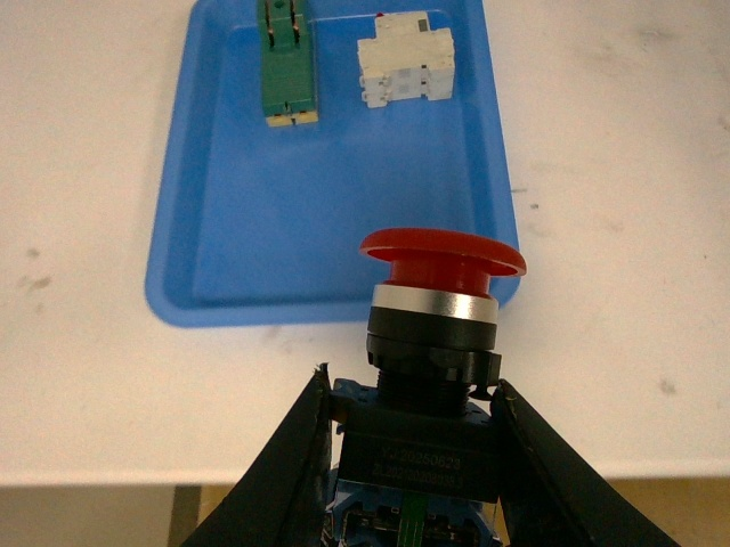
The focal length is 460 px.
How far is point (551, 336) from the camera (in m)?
0.31
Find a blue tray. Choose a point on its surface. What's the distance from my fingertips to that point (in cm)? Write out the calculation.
Where the fingertips would meet: pixel (404, 376), depth ≈ 10.2 cm
Blue tray: pixel (267, 210), depth ≈ 36.5 cm
Ahead = object depth - fingertip depth = 36.5 - 10.2 = 26.3 cm
Right of the fingertips ≈ -8.7 cm
Down from the fingertips ≈ -7.8 cm
Distance = √(ahead² + right² + down²) = √(26.3² + (-8.7)² + (-7.8)²) = 28.8 cm
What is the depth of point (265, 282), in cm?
34.3
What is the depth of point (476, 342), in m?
0.09
